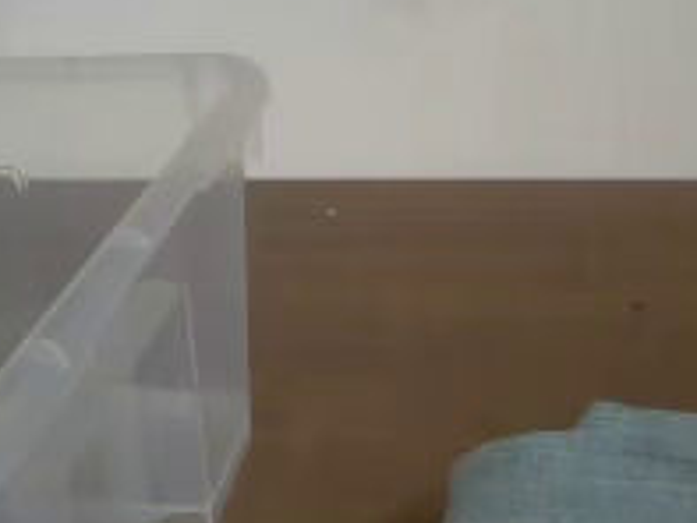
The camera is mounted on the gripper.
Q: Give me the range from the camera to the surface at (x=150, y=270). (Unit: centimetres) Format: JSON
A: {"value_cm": 29.2}
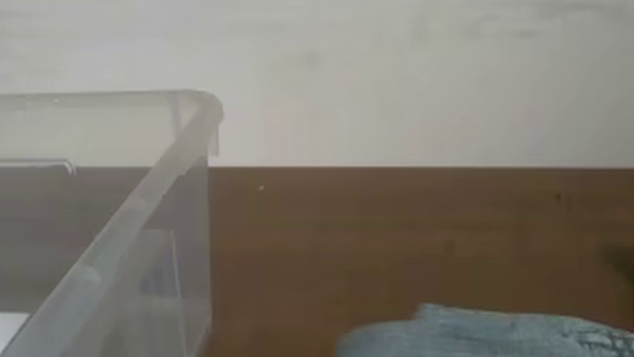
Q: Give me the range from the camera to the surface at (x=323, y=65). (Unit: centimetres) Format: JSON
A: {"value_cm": 60.4}
